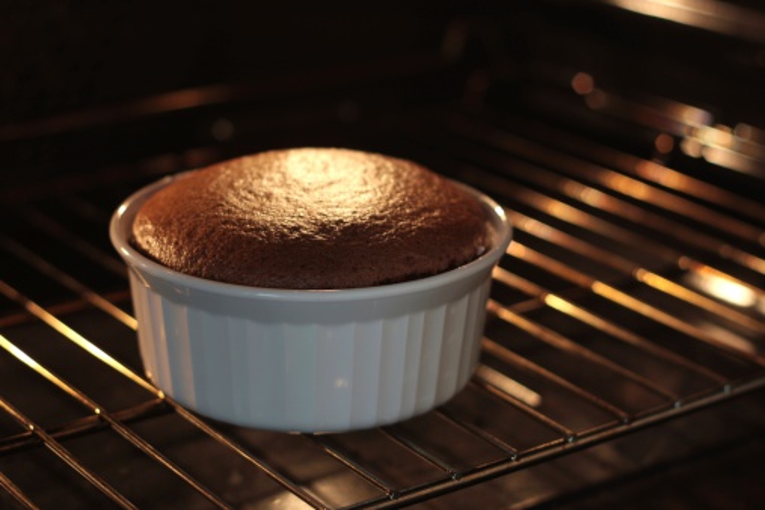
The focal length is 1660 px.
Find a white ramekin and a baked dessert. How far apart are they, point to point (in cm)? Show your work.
White ramekin: pixel (307, 341), depth ≈ 50.1 cm
Baked dessert: pixel (313, 221), depth ≈ 51.4 cm
Offset in the image plane ≈ 3.7 cm
Depth offset = 51.4 - 50.1 = 1.3 cm
Straight-line distance = √(offset in the image plane² + depth offset²) = √(3.7² + 1.3²) = 3.9 cm
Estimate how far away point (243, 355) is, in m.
0.508
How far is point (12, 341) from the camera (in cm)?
58.7
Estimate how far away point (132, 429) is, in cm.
53.9
